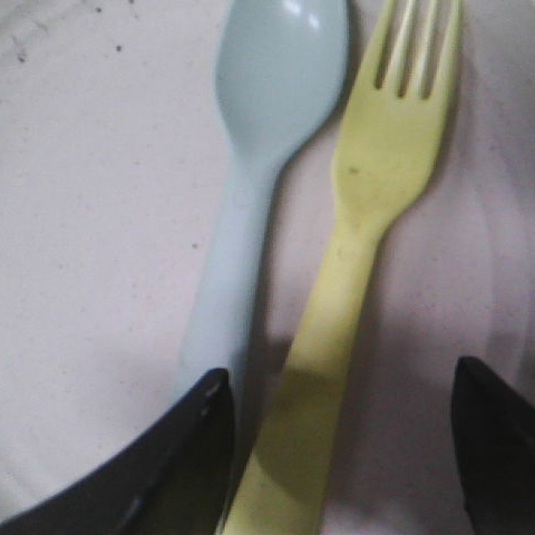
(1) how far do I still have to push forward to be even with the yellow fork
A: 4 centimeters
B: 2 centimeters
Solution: A
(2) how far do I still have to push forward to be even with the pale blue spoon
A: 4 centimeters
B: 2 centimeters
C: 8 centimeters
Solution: A
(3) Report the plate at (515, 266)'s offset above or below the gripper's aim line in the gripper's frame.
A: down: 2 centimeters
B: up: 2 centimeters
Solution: B
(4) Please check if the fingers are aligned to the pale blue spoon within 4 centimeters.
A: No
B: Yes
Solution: A
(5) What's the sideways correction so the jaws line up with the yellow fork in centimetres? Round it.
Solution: right: 1 centimeter
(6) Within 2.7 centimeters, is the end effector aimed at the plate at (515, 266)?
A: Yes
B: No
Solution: B
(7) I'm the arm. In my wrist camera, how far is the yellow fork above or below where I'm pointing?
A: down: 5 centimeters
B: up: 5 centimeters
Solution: B
